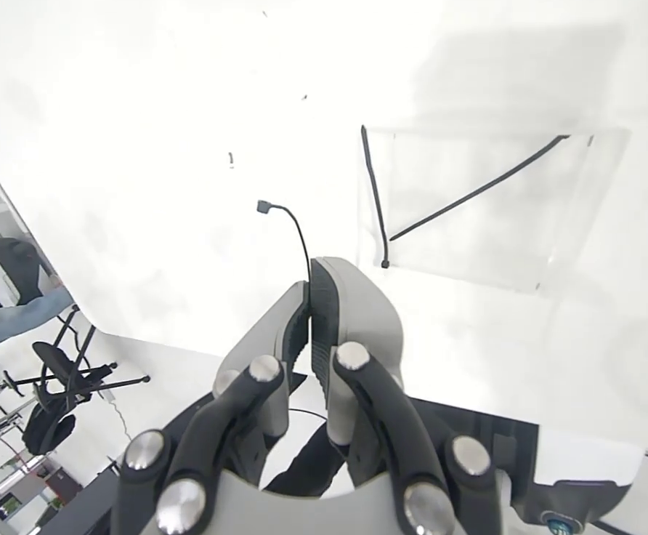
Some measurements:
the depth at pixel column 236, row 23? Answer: 7.7 inches
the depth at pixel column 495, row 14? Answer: 5.6 inches
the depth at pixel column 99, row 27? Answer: 9.7 inches
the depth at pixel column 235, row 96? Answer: 8.5 inches
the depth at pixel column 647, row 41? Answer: 5.0 inches
